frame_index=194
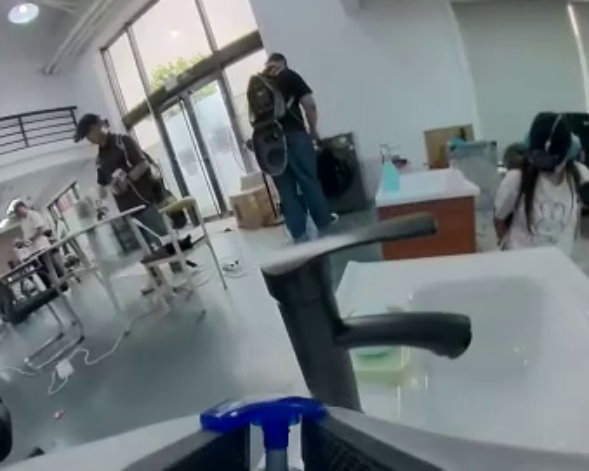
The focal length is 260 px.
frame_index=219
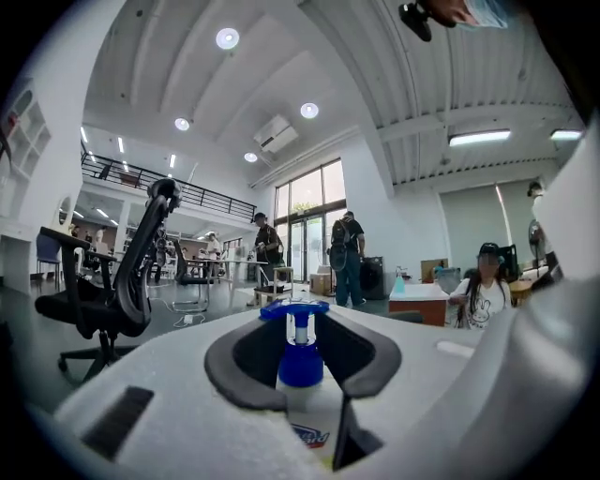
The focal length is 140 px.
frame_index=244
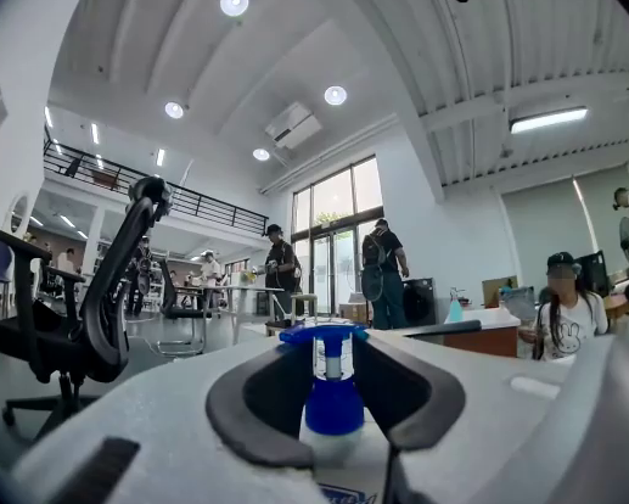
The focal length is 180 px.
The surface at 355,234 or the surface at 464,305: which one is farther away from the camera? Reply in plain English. Of the surface at 355,234 and the surface at 464,305, the more remote from the camera is the surface at 355,234.
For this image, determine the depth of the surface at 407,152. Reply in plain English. Looking through the camera, the surface at 407,152 is about 379 centimetres away.
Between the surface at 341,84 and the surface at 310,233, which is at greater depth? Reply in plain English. When the surface at 341,84 and the surface at 310,233 are compared by camera distance, the farther is the surface at 310,233.
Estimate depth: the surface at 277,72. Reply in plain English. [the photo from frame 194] The surface at 277,72 appears at a camera distance of 219 centimetres.
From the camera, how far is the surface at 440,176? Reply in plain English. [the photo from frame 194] Measured from the camera, the surface at 440,176 is 129 centimetres away.
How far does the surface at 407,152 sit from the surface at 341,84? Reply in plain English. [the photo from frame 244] The surface at 341,84 and the surface at 407,152 sit about 246 centimetres from each other.
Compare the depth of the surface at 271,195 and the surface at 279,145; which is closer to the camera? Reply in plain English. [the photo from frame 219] Of the surface at 271,195 and the surface at 279,145, the shallower in depth is the surface at 279,145.
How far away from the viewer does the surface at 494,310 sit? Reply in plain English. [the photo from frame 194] The surface at 494,310 appears at a camera distance of 35 centimetres.
